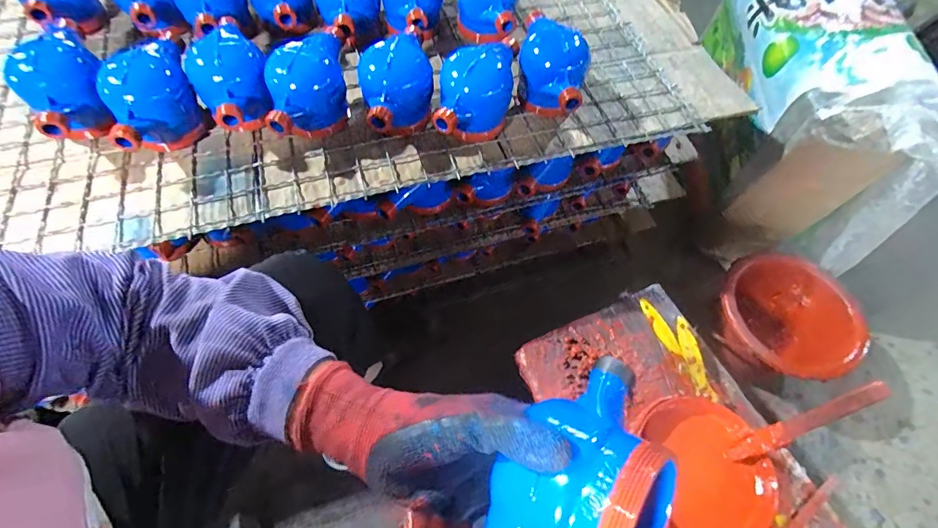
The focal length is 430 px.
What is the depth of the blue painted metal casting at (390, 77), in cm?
51.0
